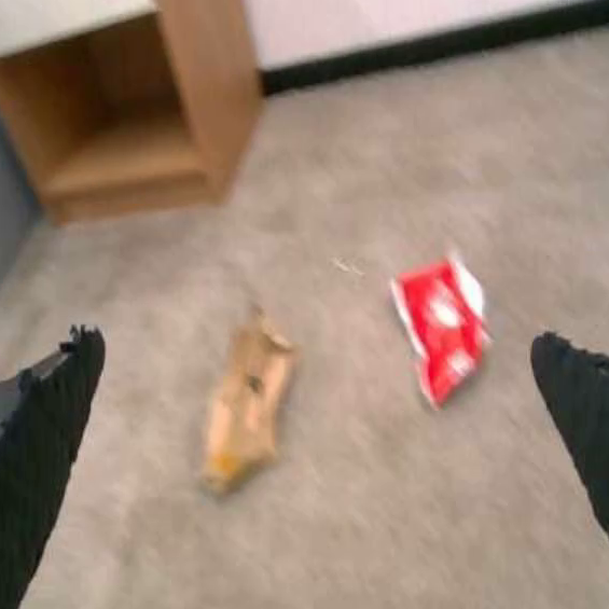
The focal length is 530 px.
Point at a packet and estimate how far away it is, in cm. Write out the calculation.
Position in the image: (442, 323)
Endpoints: (410, 340), (484, 317)
Apparent size = √((484 − 410)² + (340 − 317)²) = 77 px
Actual size ≈ 9.3 cm
Depth = focal length × actual size ÷ apparent size = 530 × 9.3 ÷ 77 = 64.0 cm
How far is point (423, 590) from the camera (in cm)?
48.6
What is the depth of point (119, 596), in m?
0.57
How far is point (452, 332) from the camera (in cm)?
59.6
